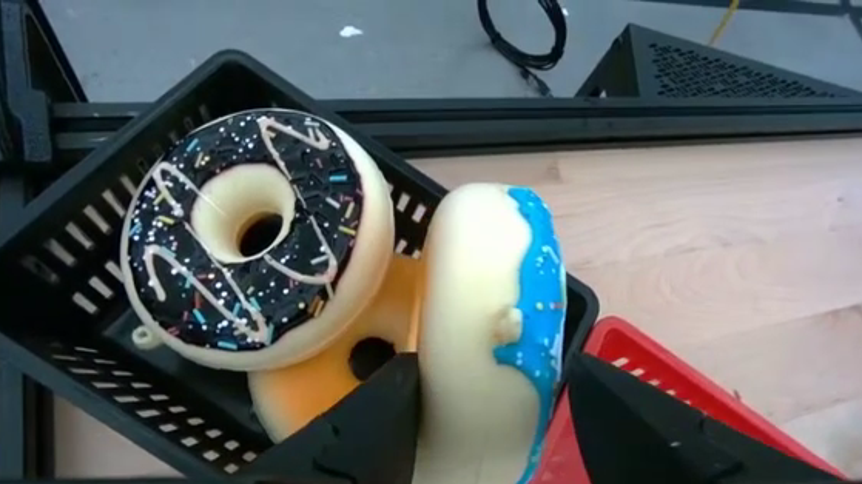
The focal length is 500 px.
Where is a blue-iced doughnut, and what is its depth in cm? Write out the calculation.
Position in the image: (489, 347)
Endpoints: (420, 343), (560, 353)
Apparent span = sqrt((560 - 420)^2 + (353 - 343)^2) = 140 px
True span ≈ 2.7 cm
Depth = focal length * true span / apparent span = 500 * 2.7 / 140 = 9.6 cm
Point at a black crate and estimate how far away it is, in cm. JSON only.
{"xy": [57, 293], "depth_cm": 15.1}
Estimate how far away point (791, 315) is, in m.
0.269
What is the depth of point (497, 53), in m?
1.482
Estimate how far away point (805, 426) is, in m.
0.246
